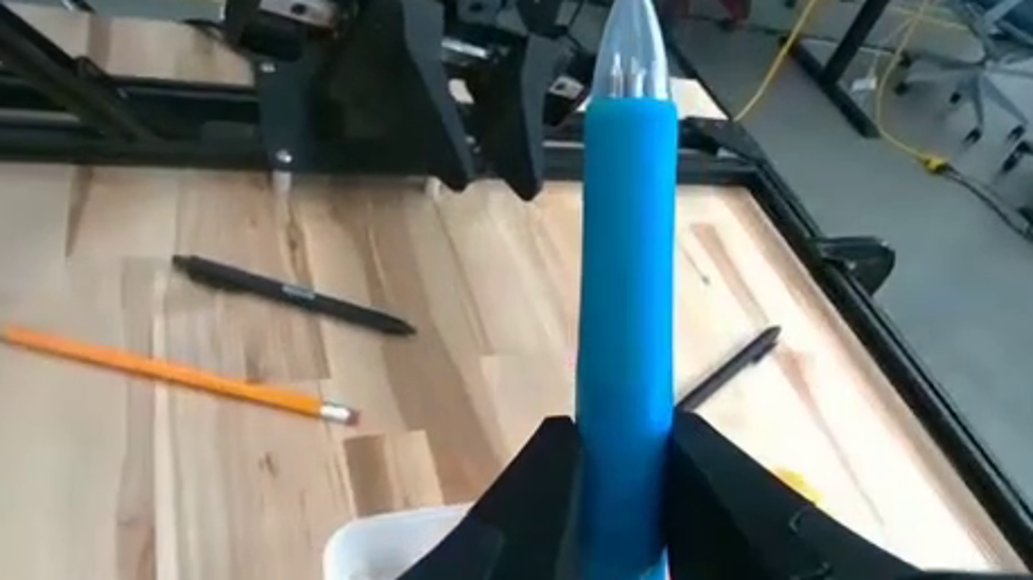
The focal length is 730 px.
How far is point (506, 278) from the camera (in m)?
0.500
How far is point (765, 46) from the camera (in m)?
3.382
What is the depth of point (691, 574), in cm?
8.3
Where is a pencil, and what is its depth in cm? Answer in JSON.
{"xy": [19, 337], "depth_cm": 36.0}
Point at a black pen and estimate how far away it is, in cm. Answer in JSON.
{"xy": [213, 274], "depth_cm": 41.9}
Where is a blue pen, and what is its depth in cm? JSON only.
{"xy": [630, 127], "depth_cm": 9.4}
